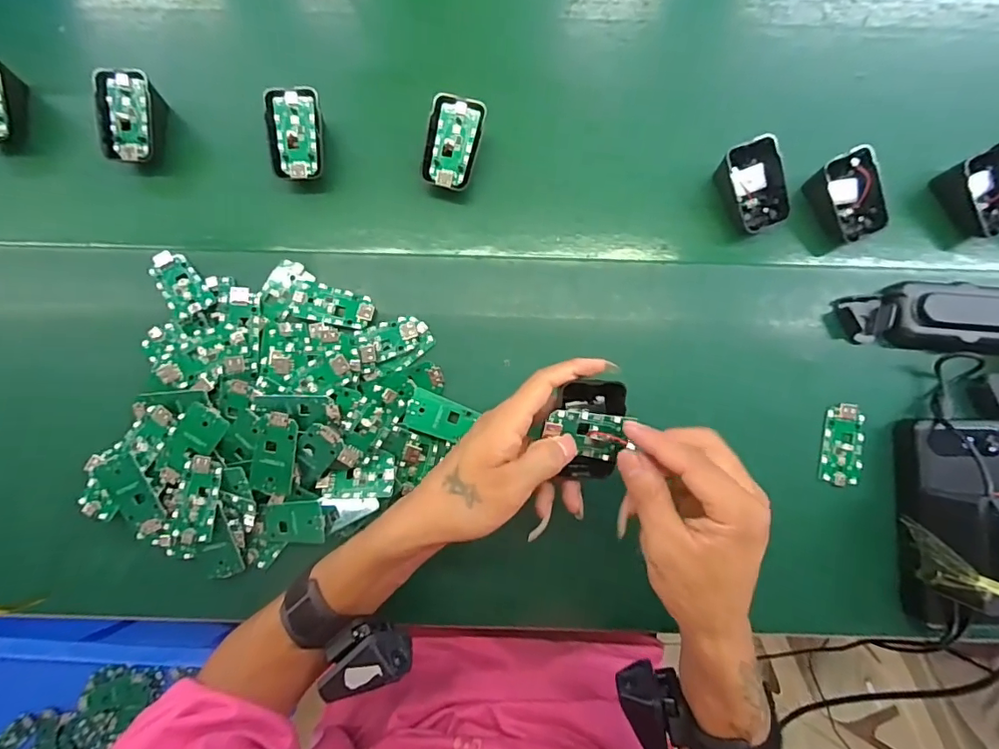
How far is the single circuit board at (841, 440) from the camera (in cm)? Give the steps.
Endpoints: (845, 403), (839, 487)
Physical span ~ 6.8 cm
Span in the image = sqrt((845 - 839)**2 + (487 - 403)**2) = 84 px
Focal length ~ 500 px
Distance from the camera = focal length * physical span / span in the image = 500 * 6.8 / 84 = 40.5 cm
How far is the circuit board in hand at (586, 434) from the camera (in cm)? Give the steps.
Endpoints: (542, 430), (634, 446)
Physical span ~ 6.1 cm
Span in the image = sqrt((634 - 542)**2 + (446 - 430)**2) = 93 px
Distance from the camera = focal length * physical span / span in the image = 500 * 6.1 / 93 = 32.8 cm
